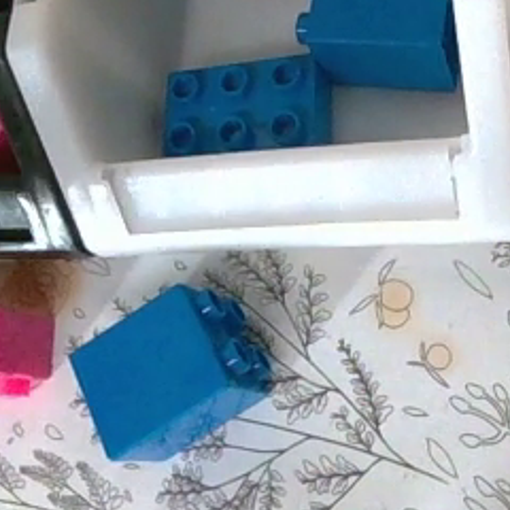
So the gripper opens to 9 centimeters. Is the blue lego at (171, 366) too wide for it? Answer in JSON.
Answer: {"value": false}
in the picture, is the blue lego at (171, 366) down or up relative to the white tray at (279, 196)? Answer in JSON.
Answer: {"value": "down"}
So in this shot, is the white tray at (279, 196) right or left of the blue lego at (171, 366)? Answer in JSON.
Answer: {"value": "right"}
